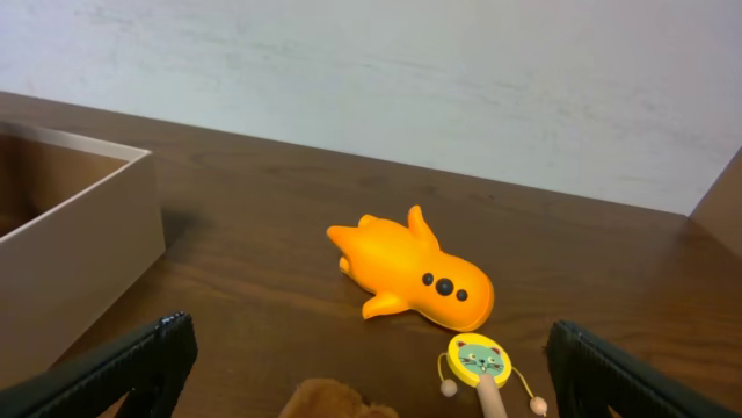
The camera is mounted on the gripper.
Query: I want to know the distance between the gripper fingertips and the orange toy at <421, 279>.
Result: roughly 0.213 metres
